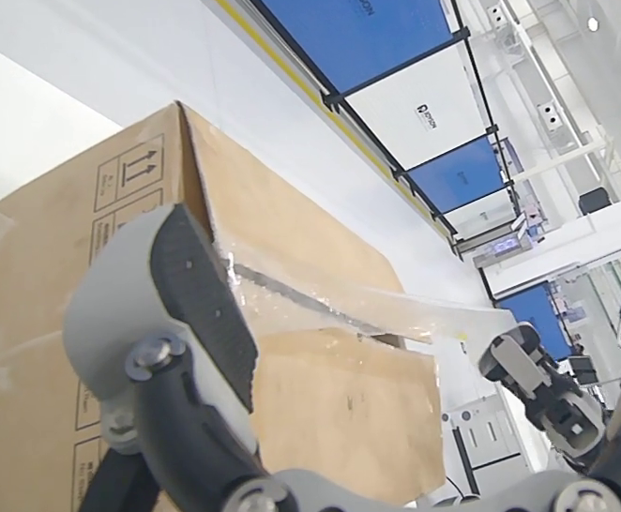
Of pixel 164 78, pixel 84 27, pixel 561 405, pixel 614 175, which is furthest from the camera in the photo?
pixel 614 175

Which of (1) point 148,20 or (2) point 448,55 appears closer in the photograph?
(1) point 148,20

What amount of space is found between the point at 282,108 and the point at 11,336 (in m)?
2.56

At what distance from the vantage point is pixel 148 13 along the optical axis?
69.81 inches

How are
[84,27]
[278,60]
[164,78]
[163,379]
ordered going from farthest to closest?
[278,60]
[164,78]
[84,27]
[163,379]

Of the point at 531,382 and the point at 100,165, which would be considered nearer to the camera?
the point at 100,165

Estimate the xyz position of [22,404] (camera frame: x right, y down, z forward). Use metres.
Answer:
(-0.138, 0.072, 0.257)

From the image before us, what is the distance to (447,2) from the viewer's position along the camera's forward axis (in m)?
2.68

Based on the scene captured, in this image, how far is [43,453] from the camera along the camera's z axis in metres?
0.24

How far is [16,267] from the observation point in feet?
1.00

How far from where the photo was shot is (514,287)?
7380mm

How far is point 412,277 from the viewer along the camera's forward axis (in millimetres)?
3926

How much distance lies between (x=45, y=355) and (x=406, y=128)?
3.92 meters

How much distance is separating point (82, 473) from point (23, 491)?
0.127 feet

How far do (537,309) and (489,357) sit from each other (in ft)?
25.95

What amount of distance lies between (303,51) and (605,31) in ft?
26.17

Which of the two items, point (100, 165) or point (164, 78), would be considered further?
point (164, 78)

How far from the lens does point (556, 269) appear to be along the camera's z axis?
22.521 ft

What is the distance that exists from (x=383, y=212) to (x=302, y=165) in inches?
55.15

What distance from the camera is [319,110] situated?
3271 mm

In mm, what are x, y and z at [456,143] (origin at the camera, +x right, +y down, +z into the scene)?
(1424, -1122, 4210)

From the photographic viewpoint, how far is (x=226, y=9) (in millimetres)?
2407

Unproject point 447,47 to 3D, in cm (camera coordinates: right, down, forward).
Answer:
(96.8, -152.4, 302.0)
